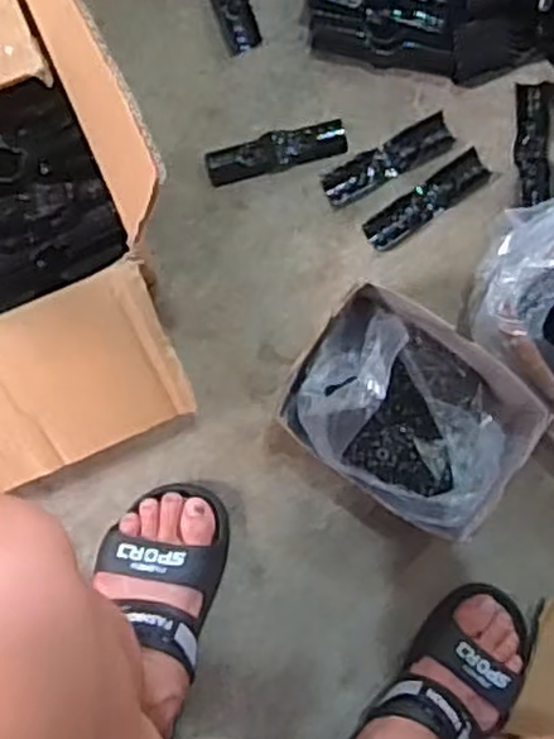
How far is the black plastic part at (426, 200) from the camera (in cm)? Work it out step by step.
Edges: (368, 242), (482, 162)
True size ≈ 13.1 cm
Size in the image = sqrt((482 - 368)^2 + (242 - 162)^2) = 139 px
Focal length ≈ 840 px
Distance = focal length * true size / size in the image = 840 * 13.1 / 139 = 79.2 cm
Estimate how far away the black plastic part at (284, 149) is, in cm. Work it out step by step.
Edges: (206, 168), (346, 133)
True size ≈ 13.4 cm
Size in the image = sqrt((346 - 206)^2 + (168 - 133)^2) = 144 px
Distance = focal length * true size / size in the image = 840 * 13.4 / 144 = 78.2 cm
